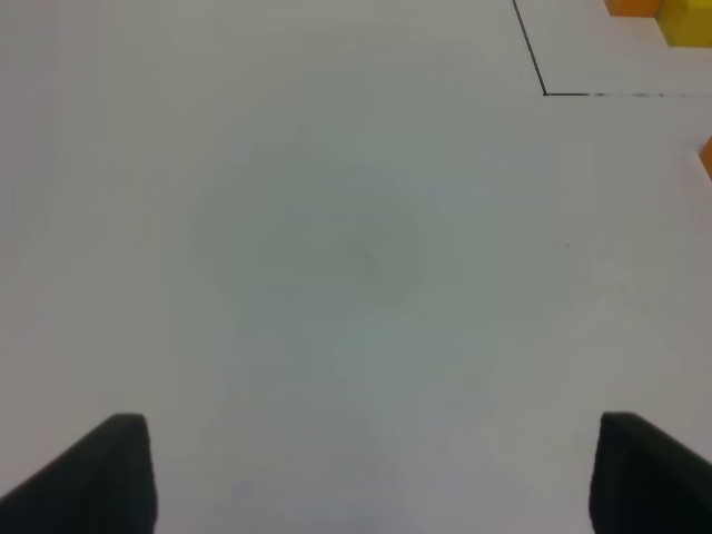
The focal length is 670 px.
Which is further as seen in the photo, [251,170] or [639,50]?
[639,50]

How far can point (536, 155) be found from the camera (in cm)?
42.3

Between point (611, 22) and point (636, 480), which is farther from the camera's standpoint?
point (611, 22)

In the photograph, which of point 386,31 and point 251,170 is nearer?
point 251,170

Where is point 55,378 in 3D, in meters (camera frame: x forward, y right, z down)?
(0.309, -0.136, 0.052)

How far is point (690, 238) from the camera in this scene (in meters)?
0.390

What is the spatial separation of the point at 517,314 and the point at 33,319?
23.8 cm

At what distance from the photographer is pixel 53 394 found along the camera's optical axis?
0.998 feet

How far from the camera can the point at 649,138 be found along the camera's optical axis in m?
0.441

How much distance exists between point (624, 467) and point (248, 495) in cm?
20.7

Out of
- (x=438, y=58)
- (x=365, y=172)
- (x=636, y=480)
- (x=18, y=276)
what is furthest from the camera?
(x=438, y=58)

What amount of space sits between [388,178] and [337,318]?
0.341 ft

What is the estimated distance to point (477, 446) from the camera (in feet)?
0.998

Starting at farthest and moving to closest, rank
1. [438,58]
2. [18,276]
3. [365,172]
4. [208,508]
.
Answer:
[438,58], [365,172], [18,276], [208,508]

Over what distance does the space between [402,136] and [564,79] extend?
13.4 centimetres

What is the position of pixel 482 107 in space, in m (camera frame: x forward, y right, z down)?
(0.447, 0.084, -0.103)

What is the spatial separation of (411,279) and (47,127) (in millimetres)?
235

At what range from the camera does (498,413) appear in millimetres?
315

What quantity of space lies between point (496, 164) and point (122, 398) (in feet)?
0.825

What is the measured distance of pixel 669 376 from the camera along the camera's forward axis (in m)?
0.333

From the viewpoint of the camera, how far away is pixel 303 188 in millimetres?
390

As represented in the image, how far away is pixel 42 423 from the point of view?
0.971 ft

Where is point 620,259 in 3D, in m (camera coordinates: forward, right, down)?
(0.376, 0.147, -0.002)
